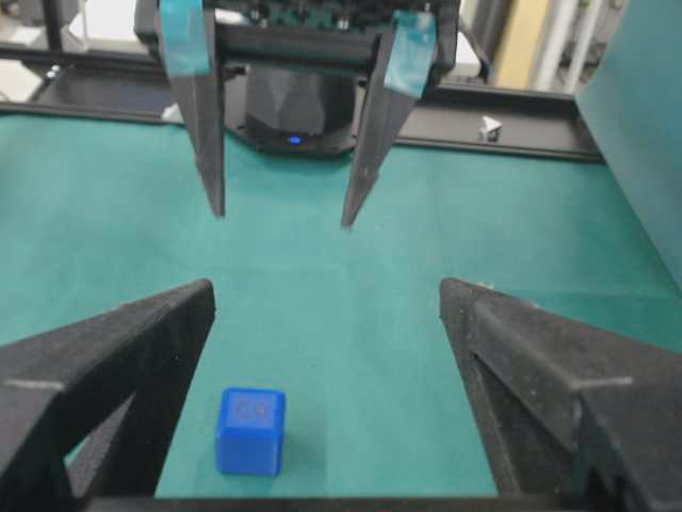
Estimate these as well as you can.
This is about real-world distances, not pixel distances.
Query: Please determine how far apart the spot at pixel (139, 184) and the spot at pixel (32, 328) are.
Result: 203 mm.
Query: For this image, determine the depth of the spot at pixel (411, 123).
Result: 796 mm.
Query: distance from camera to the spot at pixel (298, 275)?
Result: 583 mm.
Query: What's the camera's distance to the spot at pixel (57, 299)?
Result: 519 mm.
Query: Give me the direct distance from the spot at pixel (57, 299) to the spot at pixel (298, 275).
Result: 190 mm.
